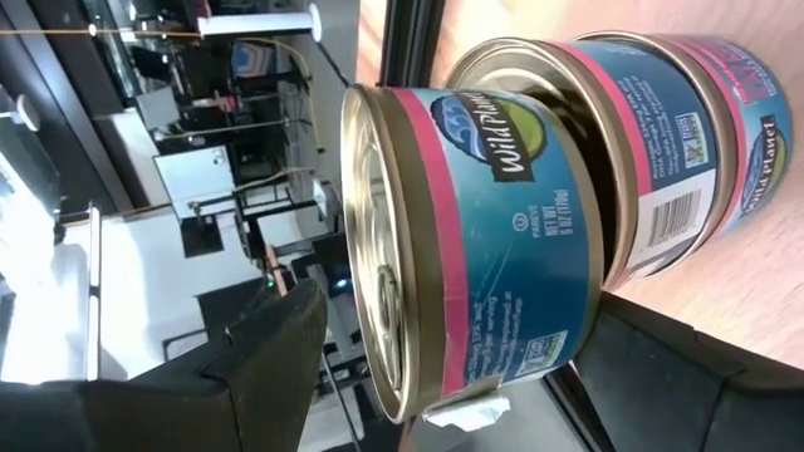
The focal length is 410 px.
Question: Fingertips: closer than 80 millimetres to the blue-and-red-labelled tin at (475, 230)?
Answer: Yes.

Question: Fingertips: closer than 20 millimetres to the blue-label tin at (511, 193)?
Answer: No.

